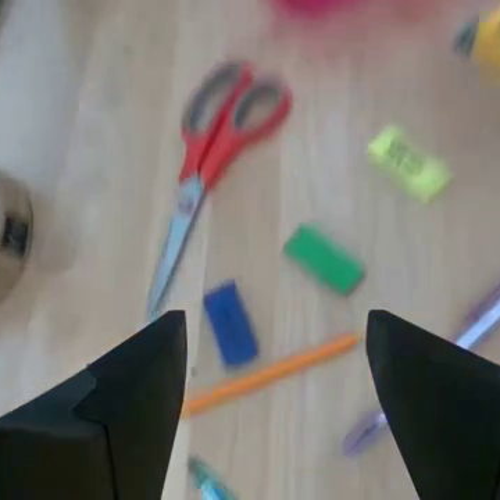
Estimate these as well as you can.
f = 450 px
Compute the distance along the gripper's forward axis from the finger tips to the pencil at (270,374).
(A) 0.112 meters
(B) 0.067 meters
A

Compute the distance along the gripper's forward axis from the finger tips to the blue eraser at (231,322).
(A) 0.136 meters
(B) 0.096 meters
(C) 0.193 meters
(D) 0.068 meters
A

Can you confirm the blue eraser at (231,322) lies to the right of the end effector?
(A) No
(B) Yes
A

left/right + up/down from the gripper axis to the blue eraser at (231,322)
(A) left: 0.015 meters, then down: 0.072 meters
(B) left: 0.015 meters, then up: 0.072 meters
A

